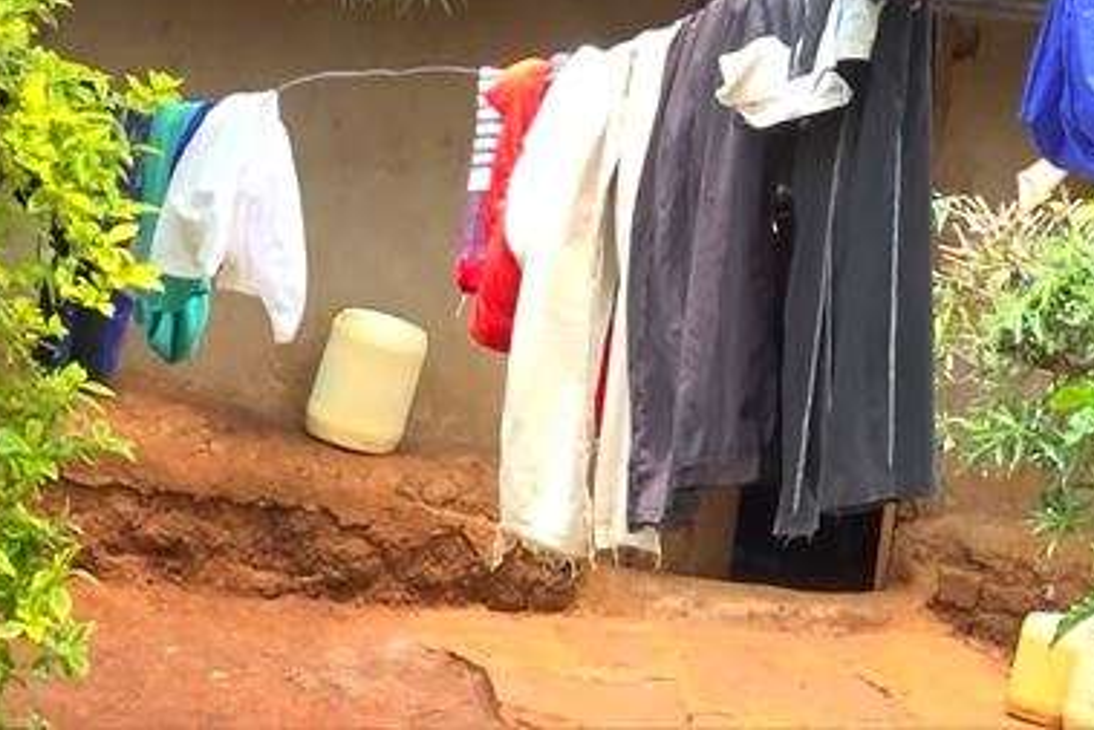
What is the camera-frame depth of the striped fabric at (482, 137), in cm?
583.6
